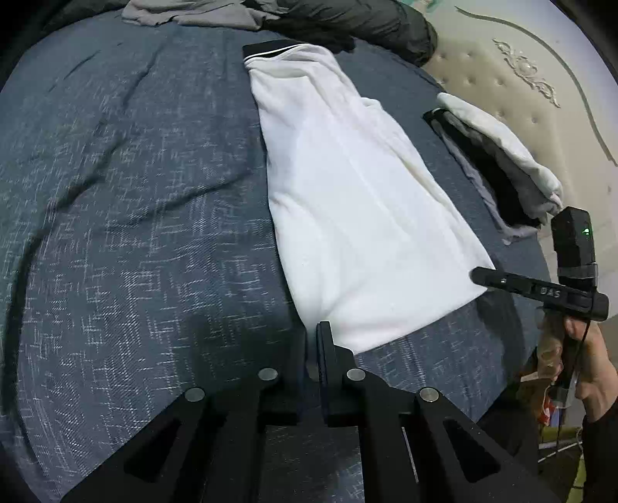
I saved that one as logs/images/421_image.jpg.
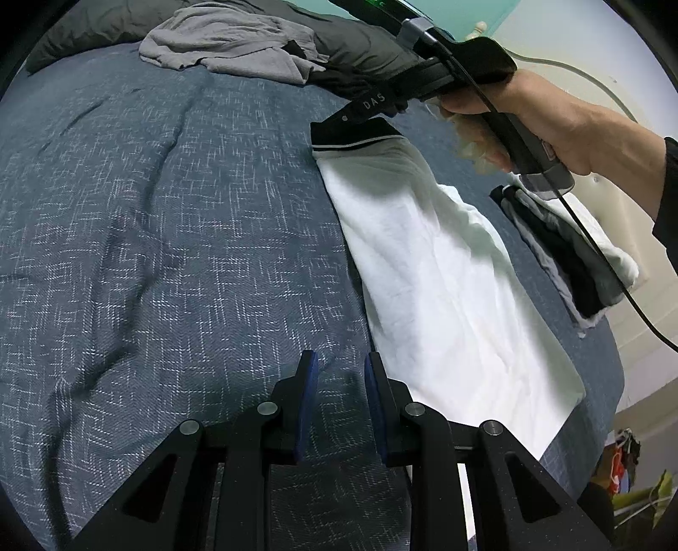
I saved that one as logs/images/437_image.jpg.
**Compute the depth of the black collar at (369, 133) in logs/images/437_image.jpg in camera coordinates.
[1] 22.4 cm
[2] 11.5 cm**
1

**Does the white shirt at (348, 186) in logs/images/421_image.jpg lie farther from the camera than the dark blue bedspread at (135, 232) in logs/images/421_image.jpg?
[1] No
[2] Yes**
2

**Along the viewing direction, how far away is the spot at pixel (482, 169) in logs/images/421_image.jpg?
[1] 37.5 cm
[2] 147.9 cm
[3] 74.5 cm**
1

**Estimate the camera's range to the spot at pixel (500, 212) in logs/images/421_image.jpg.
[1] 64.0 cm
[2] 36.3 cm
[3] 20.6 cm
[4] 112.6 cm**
2

